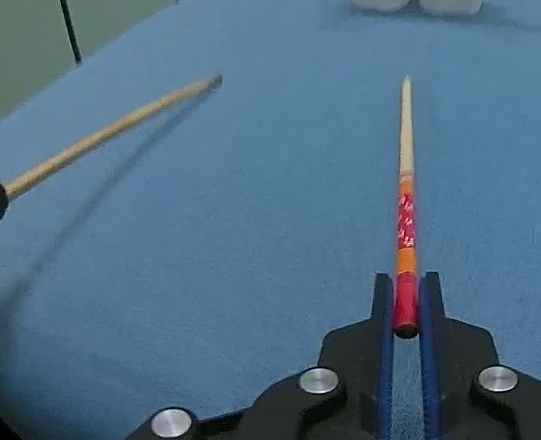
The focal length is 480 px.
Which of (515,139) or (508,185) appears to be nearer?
(508,185)

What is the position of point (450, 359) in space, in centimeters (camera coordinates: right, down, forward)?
(3.4, 2.8, 8.7)

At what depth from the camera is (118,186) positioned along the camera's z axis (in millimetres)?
284

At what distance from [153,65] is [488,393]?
427mm

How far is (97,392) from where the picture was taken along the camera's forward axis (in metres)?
0.177

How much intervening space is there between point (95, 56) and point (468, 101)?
16.01 inches

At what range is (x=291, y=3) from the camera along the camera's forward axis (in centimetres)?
51.6

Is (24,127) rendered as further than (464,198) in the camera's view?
Yes

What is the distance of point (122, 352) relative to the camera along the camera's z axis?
191mm

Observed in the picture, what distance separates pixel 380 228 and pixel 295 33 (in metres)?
0.280

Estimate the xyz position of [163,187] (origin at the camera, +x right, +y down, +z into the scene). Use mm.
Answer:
(-63, -17, 274)

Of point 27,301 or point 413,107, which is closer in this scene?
point 27,301

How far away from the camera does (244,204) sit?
0.816 feet

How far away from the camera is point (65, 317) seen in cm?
21.0

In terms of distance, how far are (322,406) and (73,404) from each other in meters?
0.140

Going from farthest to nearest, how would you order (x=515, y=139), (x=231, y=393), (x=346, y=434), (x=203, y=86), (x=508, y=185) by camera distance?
1. (x=203, y=86)
2. (x=515, y=139)
3. (x=508, y=185)
4. (x=231, y=393)
5. (x=346, y=434)

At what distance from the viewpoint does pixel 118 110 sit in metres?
0.368

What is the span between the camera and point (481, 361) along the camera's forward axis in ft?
0.279

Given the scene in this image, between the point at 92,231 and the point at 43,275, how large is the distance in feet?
0.125

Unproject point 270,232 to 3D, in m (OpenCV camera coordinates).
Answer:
(0.000, 0.006, 0.229)

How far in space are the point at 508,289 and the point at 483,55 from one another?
0.793ft

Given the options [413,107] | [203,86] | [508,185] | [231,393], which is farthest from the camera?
[203,86]

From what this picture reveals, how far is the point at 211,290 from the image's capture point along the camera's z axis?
20.8cm
